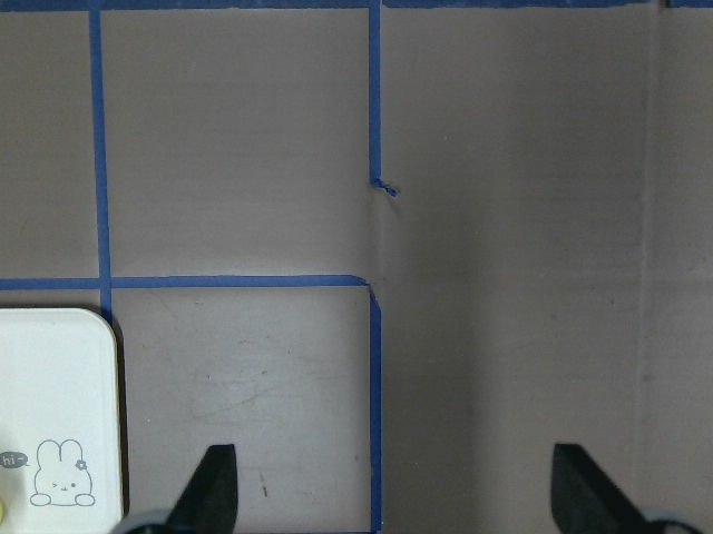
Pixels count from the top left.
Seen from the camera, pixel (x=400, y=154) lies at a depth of 0.451 meters.
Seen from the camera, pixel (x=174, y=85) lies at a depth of 0.445 meters.
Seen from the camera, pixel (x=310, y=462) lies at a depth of 0.471 meters.
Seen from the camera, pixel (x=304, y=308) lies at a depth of 0.461 meters.
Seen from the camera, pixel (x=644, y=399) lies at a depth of 0.469 meters.
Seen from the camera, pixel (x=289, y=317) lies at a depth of 0.461 meters.
